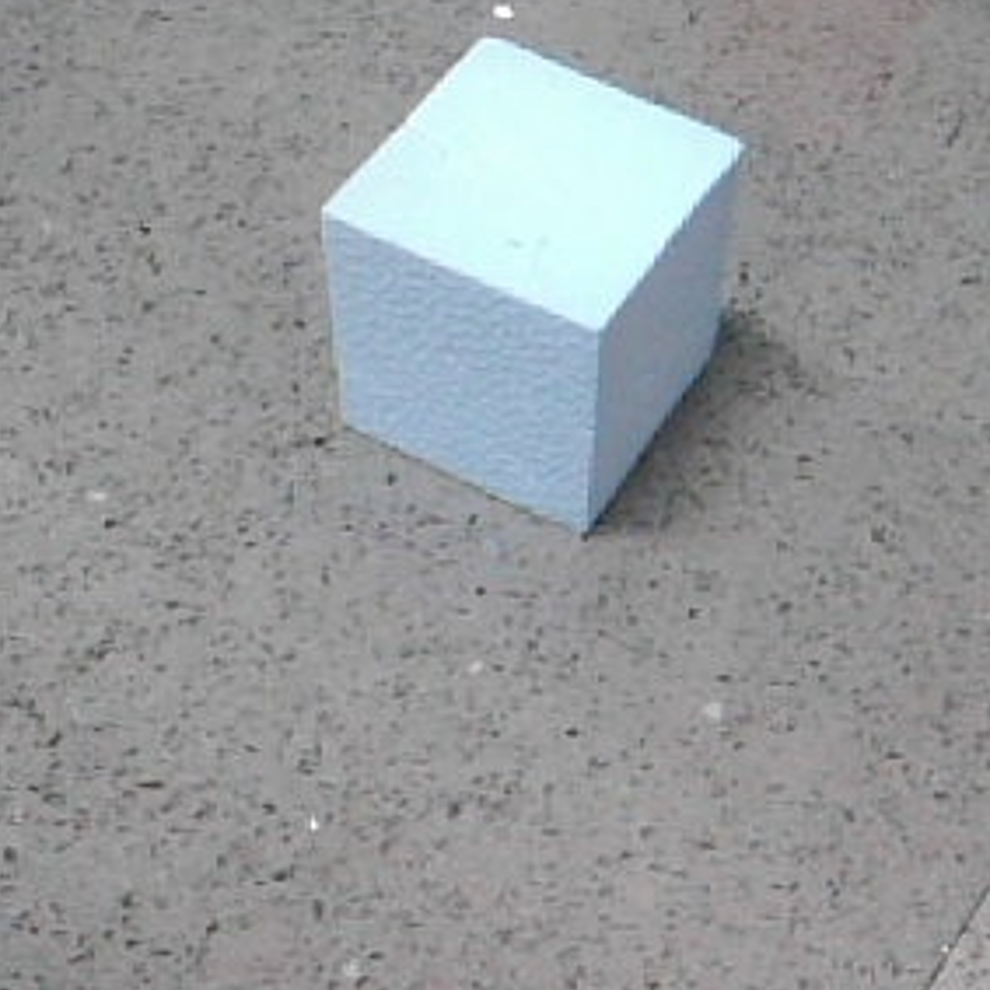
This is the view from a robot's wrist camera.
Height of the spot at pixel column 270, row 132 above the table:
0.0cm.
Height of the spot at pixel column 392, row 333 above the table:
3.5cm.
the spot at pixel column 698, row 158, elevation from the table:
6.0cm.
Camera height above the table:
28.3cm.
